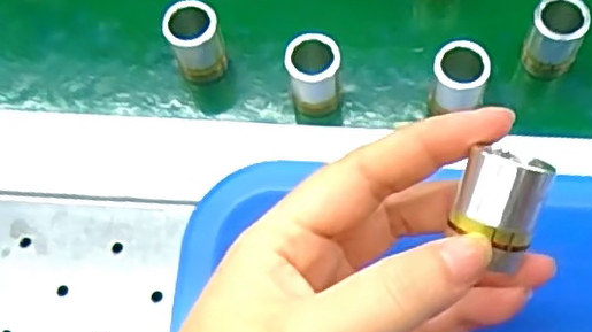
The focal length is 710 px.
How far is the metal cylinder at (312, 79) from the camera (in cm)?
30.6
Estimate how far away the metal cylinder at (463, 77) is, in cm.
30.4
